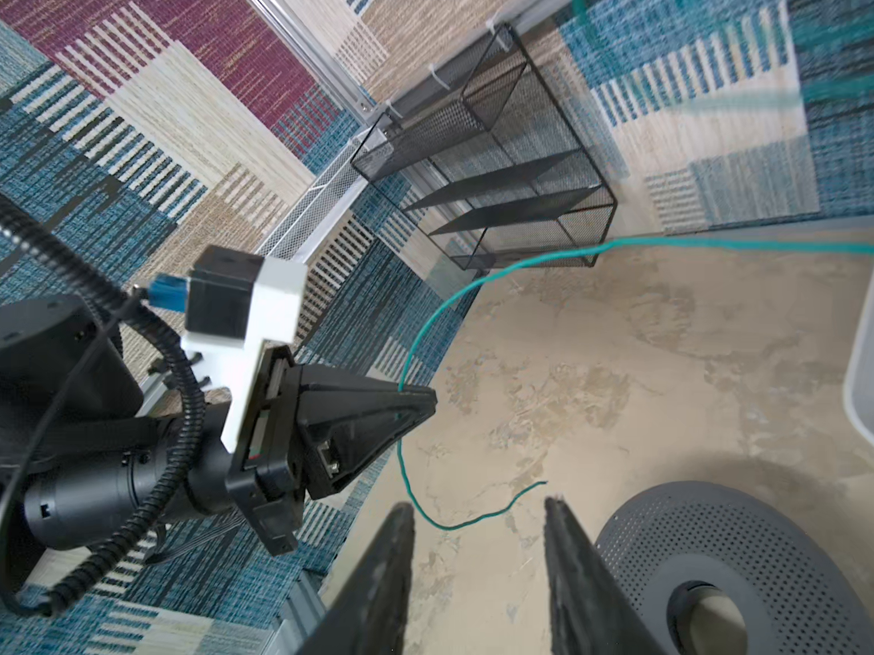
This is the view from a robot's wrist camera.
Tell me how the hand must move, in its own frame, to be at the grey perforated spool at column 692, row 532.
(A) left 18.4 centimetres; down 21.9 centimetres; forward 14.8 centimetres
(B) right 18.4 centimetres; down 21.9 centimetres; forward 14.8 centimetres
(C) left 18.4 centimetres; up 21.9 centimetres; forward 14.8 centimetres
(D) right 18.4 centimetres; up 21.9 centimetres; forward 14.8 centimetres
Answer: B
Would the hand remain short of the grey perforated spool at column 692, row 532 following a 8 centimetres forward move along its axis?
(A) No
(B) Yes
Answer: B
